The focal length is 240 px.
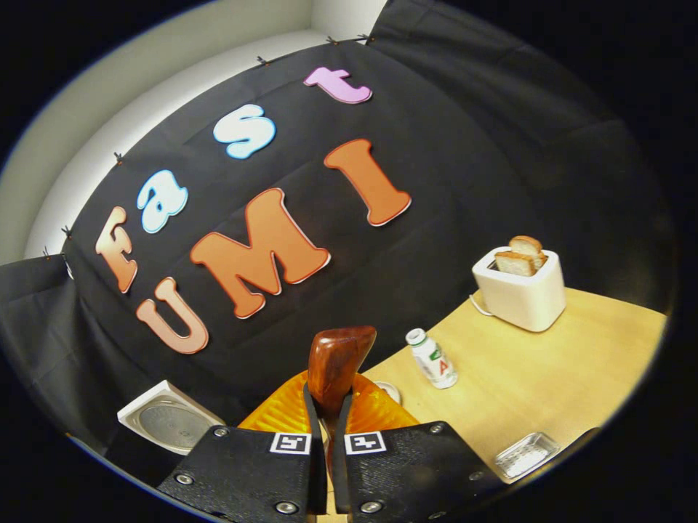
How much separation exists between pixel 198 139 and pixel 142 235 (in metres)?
0.445

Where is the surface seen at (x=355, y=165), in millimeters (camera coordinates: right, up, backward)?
(25, 334, -658)

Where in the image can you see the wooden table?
(548, 378)

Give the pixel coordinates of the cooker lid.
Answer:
(170,421)

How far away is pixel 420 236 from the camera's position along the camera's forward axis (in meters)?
0.709

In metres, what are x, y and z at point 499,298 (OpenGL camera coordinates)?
(0.361, -0.097, -0.464)

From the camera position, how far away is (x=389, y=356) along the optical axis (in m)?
0.746

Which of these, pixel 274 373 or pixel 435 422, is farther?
pixel 274 373

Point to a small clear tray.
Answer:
[523, 454]

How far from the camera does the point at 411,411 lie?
1.369 ft

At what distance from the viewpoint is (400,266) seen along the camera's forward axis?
0.711 m

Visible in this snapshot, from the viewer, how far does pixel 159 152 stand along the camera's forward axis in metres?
0.558

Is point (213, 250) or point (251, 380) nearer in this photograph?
point (213, 250)

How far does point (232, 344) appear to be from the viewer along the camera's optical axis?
2.211 ft

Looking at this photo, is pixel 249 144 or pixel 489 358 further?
pixel 249 144

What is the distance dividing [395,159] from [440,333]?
62.8 centimetres

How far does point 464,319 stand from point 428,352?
0.987 ft

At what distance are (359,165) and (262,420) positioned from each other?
0.721m

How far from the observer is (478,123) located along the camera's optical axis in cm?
64.2

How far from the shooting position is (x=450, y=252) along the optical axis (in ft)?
2.393

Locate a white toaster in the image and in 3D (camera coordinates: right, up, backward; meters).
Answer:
(520, 290), at (0.344, -0.063, -0.364)

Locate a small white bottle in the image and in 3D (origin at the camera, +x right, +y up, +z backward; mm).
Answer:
(433, 359), at (168, -213, -392)
